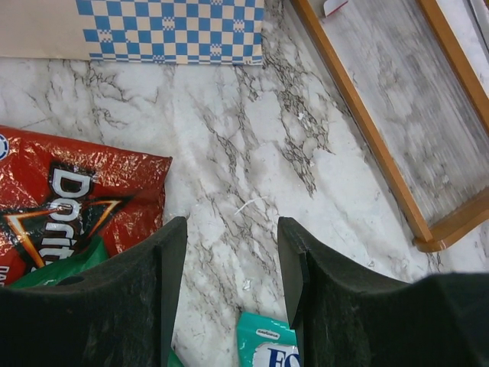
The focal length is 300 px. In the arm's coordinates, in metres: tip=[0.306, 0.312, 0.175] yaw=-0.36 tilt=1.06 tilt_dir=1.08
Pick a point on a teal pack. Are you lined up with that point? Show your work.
Teal pack: pixel (267, 343)
Going straight down, the gripper lands at: (200, 228)
Offset right in the picture ~ 0.064 m
Offset up in the picture ~ -0.108 m
Picture right, in the arm's axes = (cos(yaw), sin(yaw)) = (cos(-0.36), sin(-0.36)) = (0.936, -0.352)
Picture up, in the arm's axes = (-sin(yaw), cos(yaw)) = (0.352, 0.936)
Move = offset right * picture right + offset up * picture up = 0.064 * (0.936, -0.352) + (-0.108) * (0.352, 0.936) = (0.022, -0.124) m
Target = tip + move = (0.306, 0.312) + (0.022, -0.124) = (0.328, 0.188) m
Length of the move = sqrt(0.022**2 + (-0.124)**2) = 0.126 m
Lined up (within 0.02 m)? 0.126 >= 0.02, so no
